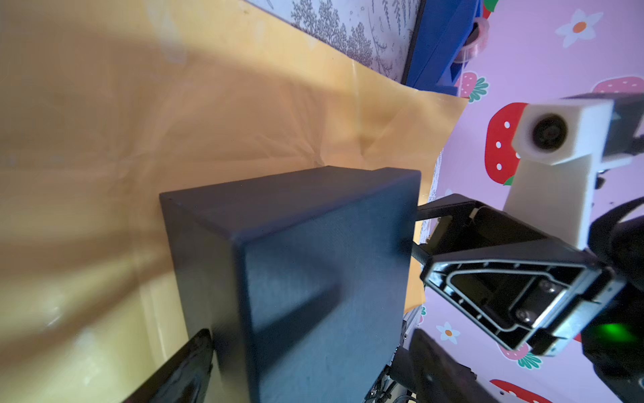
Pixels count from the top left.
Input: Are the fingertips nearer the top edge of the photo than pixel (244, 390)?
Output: yes
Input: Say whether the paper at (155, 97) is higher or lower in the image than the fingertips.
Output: higher
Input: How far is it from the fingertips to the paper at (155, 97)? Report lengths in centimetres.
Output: 11.9 centimetres
